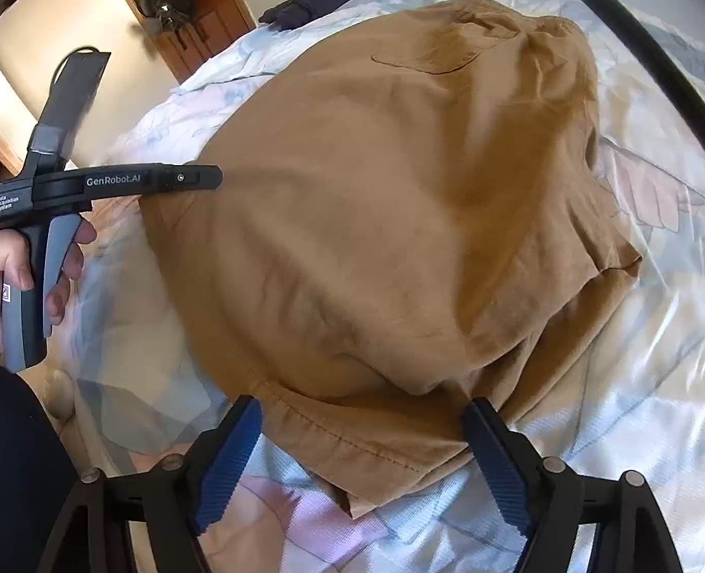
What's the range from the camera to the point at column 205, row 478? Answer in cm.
Estimated at 6.5 cm.
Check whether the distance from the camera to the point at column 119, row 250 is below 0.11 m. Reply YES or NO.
NO
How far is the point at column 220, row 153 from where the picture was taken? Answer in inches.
Depth: 8.9 in.
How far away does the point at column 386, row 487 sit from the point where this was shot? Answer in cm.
Close to 9.9 cm.
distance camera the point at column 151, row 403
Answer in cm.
Roughly 15.0 cm from the viewpoint.
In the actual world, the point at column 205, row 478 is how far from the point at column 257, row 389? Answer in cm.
Straight line: 6.4 cm.
